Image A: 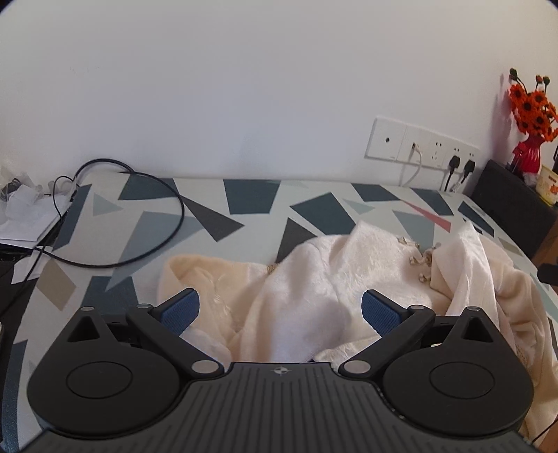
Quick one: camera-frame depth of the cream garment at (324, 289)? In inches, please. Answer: 7.9
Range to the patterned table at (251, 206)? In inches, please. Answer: 16.6
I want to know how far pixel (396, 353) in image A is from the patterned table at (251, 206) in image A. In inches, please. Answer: 14.6
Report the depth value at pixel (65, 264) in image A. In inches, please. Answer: 9.9
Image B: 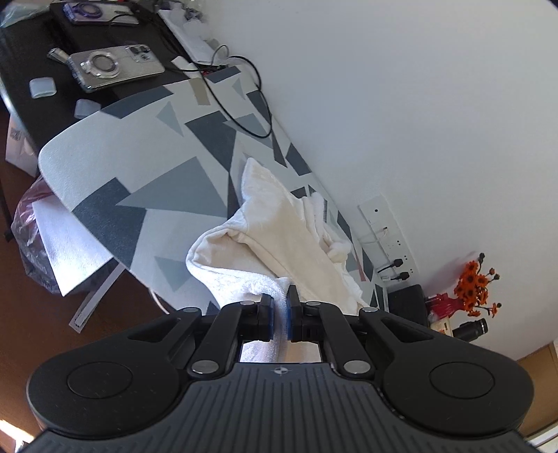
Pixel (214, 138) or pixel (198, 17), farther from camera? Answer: pixel (198, 17)
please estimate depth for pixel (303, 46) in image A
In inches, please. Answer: 15.2
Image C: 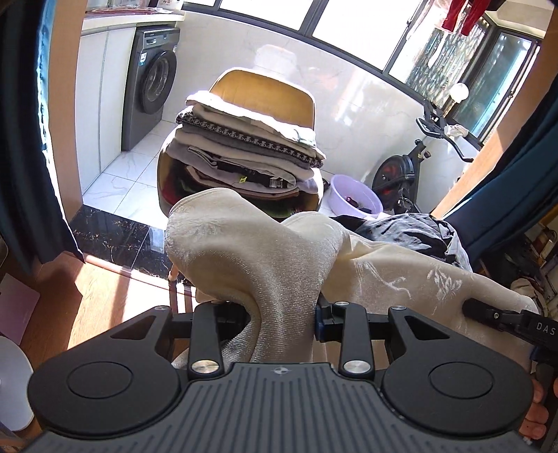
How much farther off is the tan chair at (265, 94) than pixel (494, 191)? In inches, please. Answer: 9.3
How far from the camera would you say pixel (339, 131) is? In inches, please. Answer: 76.8
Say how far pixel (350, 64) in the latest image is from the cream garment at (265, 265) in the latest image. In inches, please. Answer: 77.6
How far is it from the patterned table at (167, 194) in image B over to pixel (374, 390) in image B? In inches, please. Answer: 11.9
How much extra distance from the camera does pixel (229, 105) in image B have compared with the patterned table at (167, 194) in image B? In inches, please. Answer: 8.4
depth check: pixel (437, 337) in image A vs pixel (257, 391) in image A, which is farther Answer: pixel (437, 337) in image A
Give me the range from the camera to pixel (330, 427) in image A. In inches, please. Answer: 1.6
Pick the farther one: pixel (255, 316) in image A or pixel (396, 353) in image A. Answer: pixel (255, 316) in image A
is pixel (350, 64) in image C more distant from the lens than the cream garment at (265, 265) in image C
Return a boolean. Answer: True
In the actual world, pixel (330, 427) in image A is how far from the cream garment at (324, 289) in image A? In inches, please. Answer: 6.3
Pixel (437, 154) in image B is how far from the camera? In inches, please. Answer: 26.2
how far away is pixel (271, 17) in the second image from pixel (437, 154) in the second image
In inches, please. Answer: 24.6
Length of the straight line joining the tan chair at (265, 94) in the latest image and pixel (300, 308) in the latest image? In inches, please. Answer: 37.7
